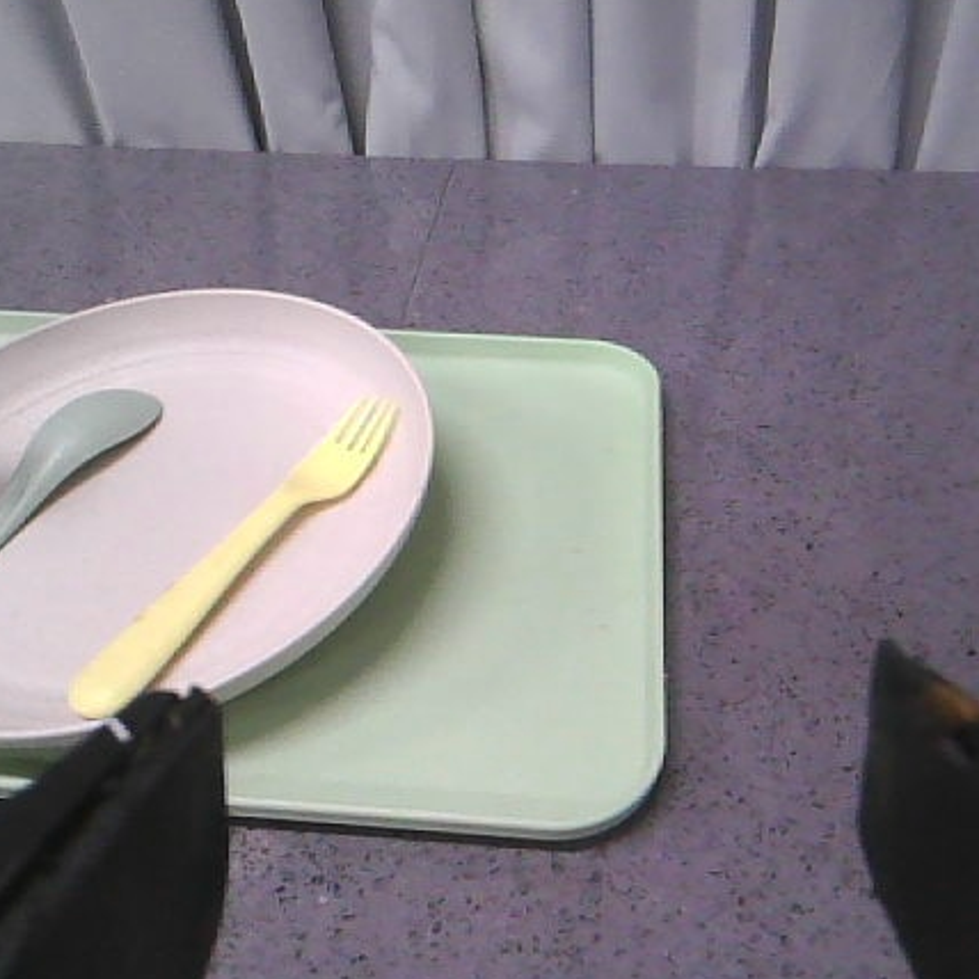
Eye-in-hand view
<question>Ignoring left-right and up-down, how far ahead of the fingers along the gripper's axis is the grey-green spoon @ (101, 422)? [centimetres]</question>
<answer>35.1</answer>
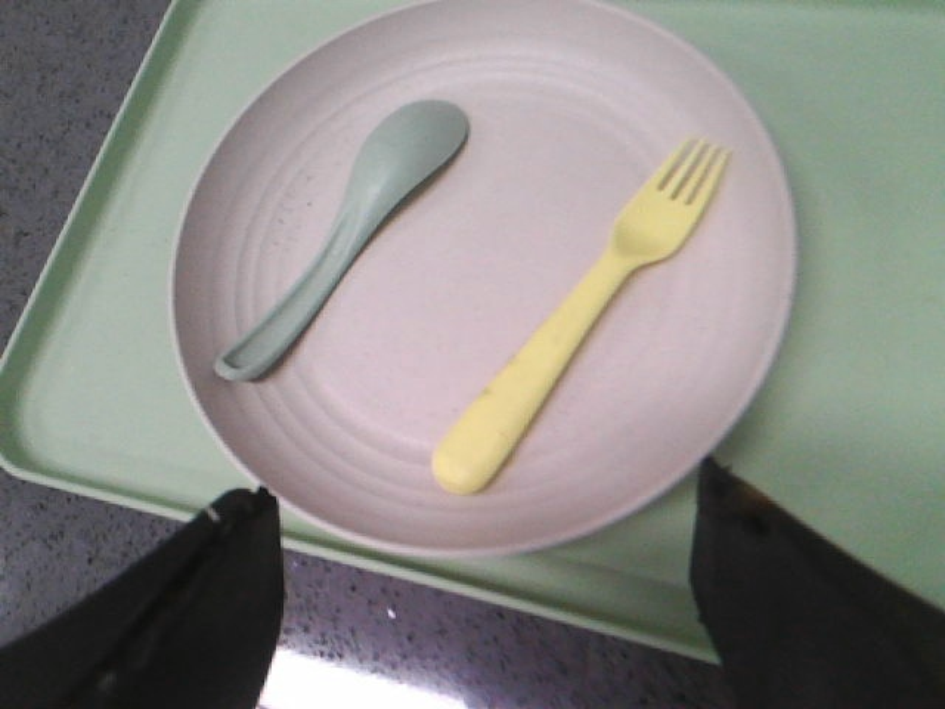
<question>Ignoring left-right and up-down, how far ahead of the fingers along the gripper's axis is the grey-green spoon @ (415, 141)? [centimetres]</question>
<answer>20.7</answer>
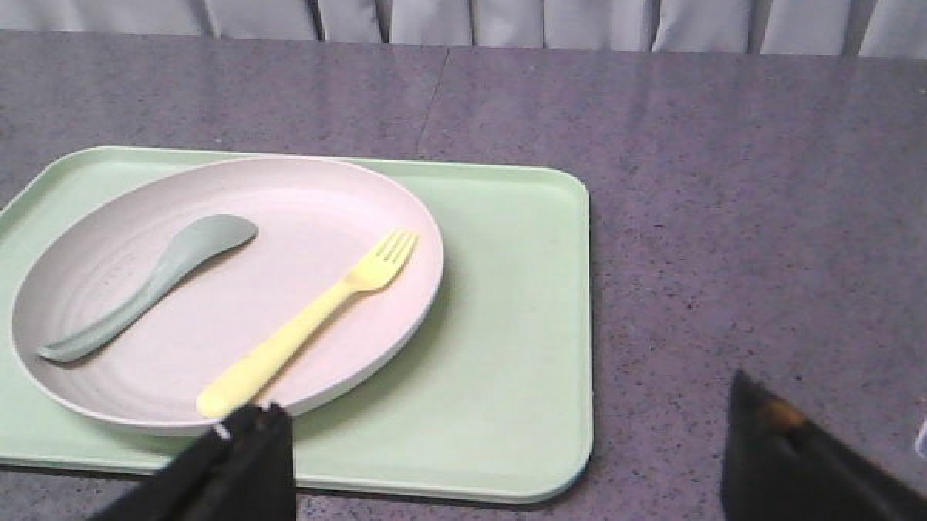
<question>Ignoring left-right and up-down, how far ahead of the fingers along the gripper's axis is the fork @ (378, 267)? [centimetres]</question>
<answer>32.0</answer>
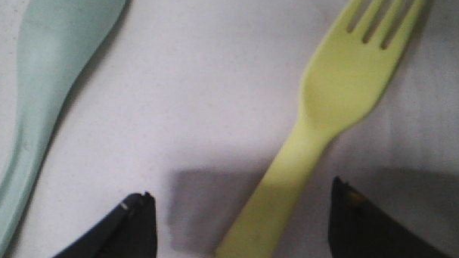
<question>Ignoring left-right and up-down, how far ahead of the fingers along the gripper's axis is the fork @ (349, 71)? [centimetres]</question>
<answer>2.2</answer>
